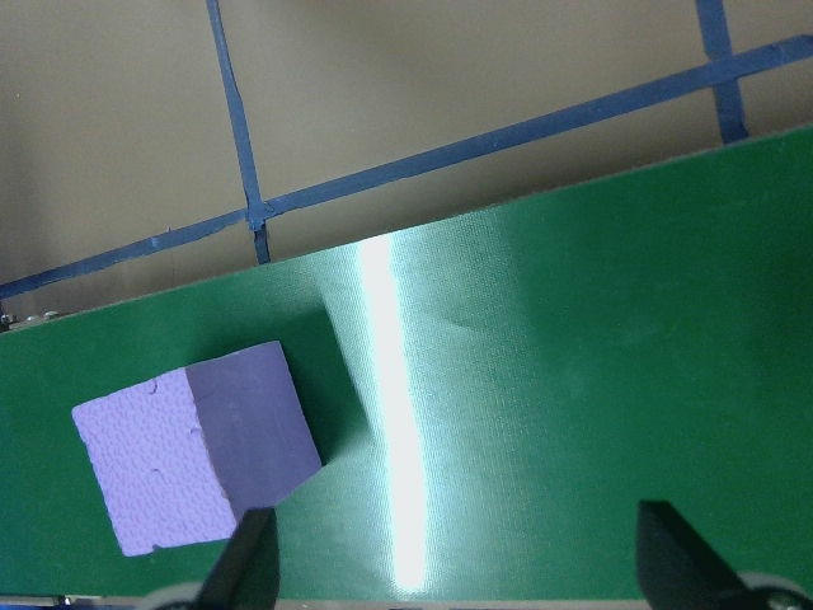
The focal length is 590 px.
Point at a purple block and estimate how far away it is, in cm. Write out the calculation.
Location: (191, 446)
Edge pixels: (101, 490), (303, 416)
Size in the image = √((303 - 101)² + (490 - 416)²) = 215 px
Actual size ≈ 8.4 cm
Distance = focal length · actual size / size in the image = 590 · 8.4 / 215 = 23.1 cm
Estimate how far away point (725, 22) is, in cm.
24.2
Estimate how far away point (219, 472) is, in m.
0.211
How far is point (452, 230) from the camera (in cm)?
22.3
